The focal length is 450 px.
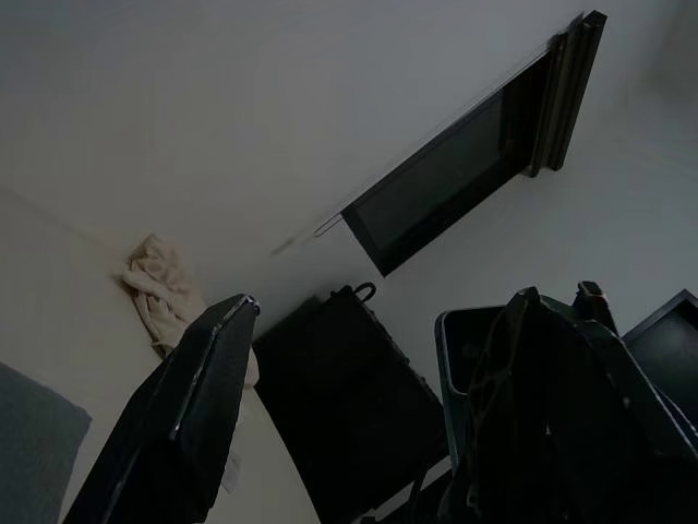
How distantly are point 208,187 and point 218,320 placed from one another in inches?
38.88

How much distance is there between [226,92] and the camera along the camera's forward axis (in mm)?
866

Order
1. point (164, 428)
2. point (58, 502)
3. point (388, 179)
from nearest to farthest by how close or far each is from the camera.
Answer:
point (164, 428) < point (58, 502) < point (388, 179)

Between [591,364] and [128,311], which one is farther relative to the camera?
[128,311]

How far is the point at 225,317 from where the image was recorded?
87 millimetres

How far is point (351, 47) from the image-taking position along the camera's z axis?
953 millimetres

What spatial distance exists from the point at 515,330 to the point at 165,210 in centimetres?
100.5

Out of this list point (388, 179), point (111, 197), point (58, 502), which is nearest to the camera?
point (58, 502)

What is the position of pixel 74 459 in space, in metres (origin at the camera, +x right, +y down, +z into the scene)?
(-0.278, 0.196, 0.435)

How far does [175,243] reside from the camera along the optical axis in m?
1.073

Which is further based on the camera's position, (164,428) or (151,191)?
(151,191)

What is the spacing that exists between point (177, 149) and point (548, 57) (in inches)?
46.74

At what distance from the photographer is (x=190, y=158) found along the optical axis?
92.5cm

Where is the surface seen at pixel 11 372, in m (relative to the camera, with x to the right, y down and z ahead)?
(-0.326, 0.106, 0.416)

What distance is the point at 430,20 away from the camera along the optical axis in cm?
102.4

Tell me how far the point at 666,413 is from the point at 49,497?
47.6 cm

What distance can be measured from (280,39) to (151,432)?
915mm

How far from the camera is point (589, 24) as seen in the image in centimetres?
130.8

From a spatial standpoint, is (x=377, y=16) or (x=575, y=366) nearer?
(x=575, y=366)

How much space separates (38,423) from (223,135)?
2.178ft

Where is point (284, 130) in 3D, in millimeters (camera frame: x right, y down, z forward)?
(-163, -299, 1012)

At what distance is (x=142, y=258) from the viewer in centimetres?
103.0

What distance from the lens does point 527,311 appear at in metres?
0.097
